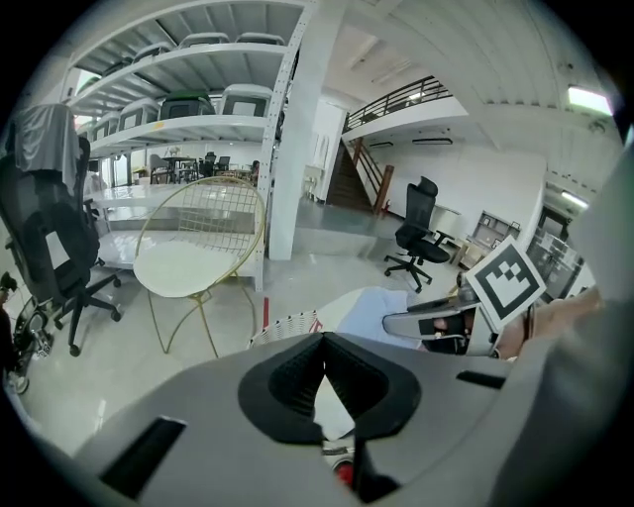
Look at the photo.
Seen from the camera, point [384, 207] lies at a depth of 4.78 m.
Of point [398, 164] and point [265, 176], the one nearer the lens is point [265, 176].
From where the picture was taken, point [212, 161] is about 4.40 m away.
